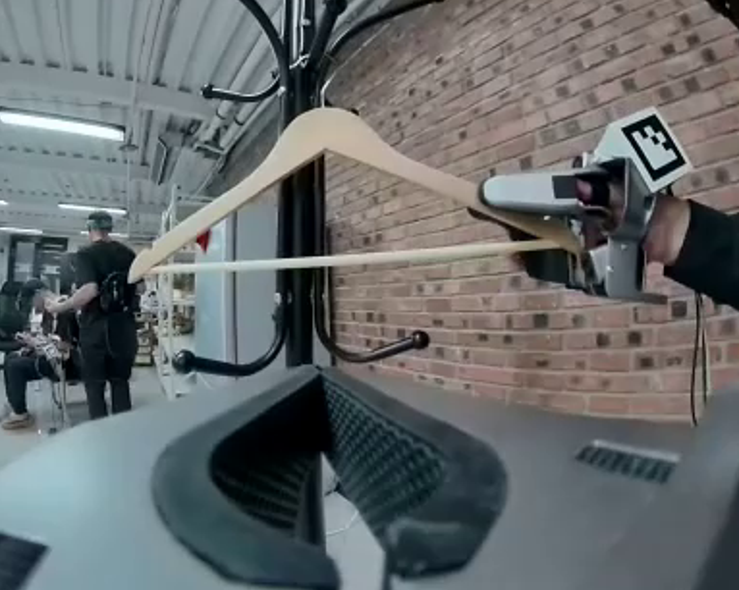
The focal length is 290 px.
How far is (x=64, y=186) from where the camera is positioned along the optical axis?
8.841 ft

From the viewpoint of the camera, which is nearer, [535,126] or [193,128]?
[535,126]

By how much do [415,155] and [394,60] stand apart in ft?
1.781

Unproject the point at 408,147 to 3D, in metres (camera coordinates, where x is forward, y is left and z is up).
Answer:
(1.138, -0.180, 0.618)

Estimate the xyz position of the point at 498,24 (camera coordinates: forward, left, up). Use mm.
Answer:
(765, -531, 956)

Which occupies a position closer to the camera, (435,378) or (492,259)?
(492,259)

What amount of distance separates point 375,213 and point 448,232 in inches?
15.49

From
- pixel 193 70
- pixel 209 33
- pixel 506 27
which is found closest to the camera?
pixel 506 27

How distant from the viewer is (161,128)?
2399 millimetres

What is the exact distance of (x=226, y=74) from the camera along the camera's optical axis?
72.69 inches

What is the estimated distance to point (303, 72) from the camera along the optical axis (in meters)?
0.274

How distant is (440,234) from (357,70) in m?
1.078

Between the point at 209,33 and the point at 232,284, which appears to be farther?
the point at 209,33

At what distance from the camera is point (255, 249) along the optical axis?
118.8cm

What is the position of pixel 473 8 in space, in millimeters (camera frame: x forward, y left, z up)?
(810, -479, 1104)

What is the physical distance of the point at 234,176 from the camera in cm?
282.7

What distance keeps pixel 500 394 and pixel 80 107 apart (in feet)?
12.943

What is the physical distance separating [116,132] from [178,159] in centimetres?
96.1

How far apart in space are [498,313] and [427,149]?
675mm

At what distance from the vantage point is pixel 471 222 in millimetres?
981

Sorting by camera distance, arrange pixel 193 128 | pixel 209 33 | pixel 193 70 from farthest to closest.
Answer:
pixel 193 128, pixel 193 70, pixel 209 33

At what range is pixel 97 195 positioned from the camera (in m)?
3.215

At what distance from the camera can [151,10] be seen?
983 mm
